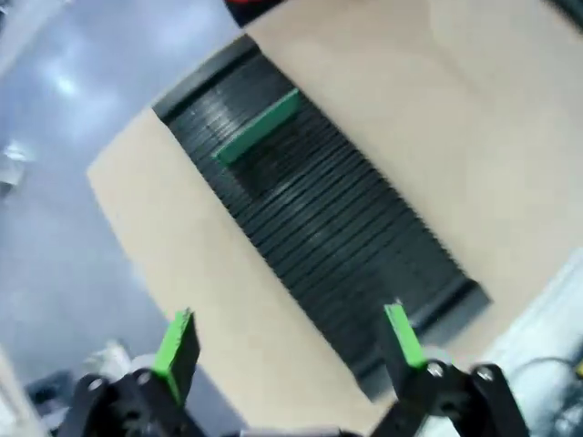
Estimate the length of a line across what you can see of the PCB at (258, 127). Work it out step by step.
True span ≈ 12.3 cm
Opposite edges: (218, 159), (299, 96)
Span in pixels = √((299 - 218)² + (159 - 96)²) = 103 px
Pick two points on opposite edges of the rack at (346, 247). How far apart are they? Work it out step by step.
True span ≈ 17.1 cm
Opposite edges: (257, 250), (364, 158)
Span in pixels = √((364 - 257)² + (250 - 158)²) = 141 px
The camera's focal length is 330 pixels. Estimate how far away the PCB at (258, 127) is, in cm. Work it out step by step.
Distance from the camera = focal length · true span / span in pixels = 330 · 12.3 / 103 = 39.4 cm
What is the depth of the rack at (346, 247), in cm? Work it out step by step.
Distance from the camera = focal length · true span / span in pixels = 330 · 17.1 / 141 = 40.0 cm
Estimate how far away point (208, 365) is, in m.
0.399
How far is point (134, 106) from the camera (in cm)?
152.4
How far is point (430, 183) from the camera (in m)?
0.391
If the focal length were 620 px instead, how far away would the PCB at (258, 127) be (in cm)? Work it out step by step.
Distance from the camera = focal length · true span / span in pixels = 620 · 12.3 / 103 = 74.0 cm
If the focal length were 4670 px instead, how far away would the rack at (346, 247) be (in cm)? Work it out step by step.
Distance from the camera = focal length · true span / span in pixels = 4670 · 17.1 / 141 = 566.4 cm
